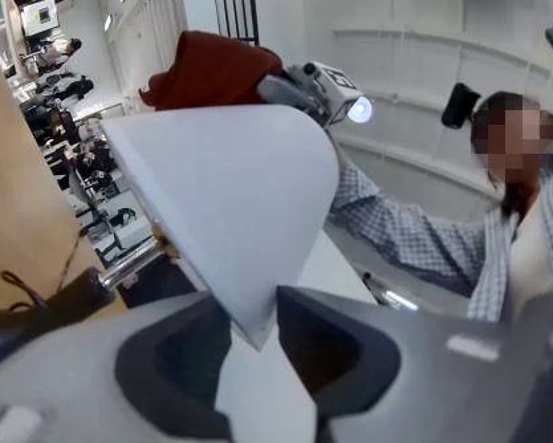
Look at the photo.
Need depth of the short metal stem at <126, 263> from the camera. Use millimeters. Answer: ~136 millimeters
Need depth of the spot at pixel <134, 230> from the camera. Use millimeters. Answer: ~2285 millimeters
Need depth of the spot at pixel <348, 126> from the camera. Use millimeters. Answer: ~4531 millimeters
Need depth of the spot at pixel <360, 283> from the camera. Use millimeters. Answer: ~2764 millimeters
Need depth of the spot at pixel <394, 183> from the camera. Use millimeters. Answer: ~4540 millimeters
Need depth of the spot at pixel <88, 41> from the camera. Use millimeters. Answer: ~2470 millimeters
